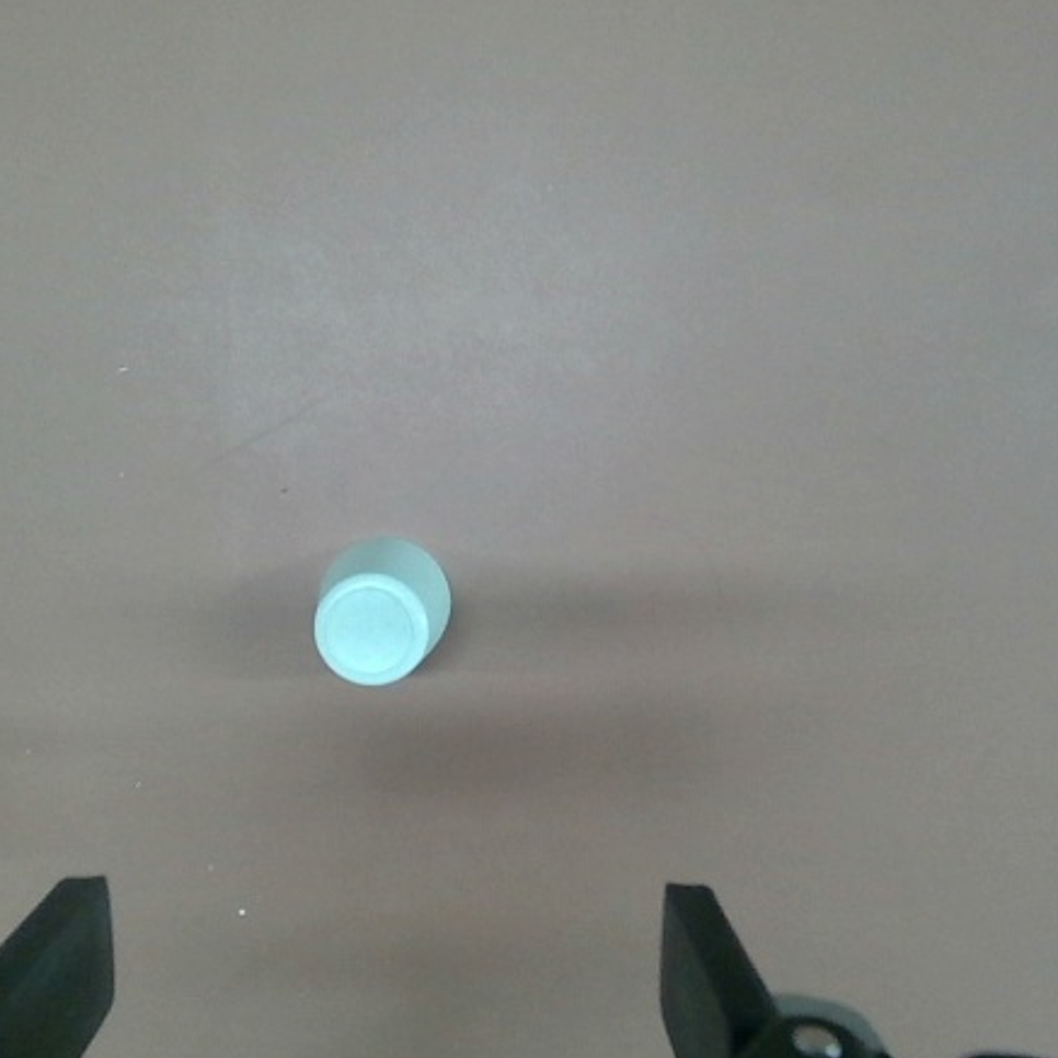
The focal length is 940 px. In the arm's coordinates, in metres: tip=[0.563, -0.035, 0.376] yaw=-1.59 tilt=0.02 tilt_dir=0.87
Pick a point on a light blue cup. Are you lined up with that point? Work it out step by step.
Light blue cup: at (386, 599)
Going straight down, the gripper lands at: (442, 611)
Error right in the picture ≈ -0.026 m
Error up in the picture ≈ 0.013 m
Picture right, in the arm's axes = (cos(yaw), sin(yaw)) = (cos(-1.59), sin(-1.59)) = (-0.019, -1.000)
Picture up, in the arm's axes = (-sin(yaw), cos(yaw)) = (1.000, -0.019)
Move = error right × picture right + error up × picture up = -0.026 × (-0.019, -1.000) + 0.013 × (1.000, -0.019) = (0.013, 0.026) m
Goal = tip + move = (0.563, -0.035) + (0.013, 0.026) = (0.576, -0.009) m
Length of the move = √(0.013² + 0.026²) = 0.029 m
Lined up (within 0.02 m)? 0.029 ≥ 0.02, so no
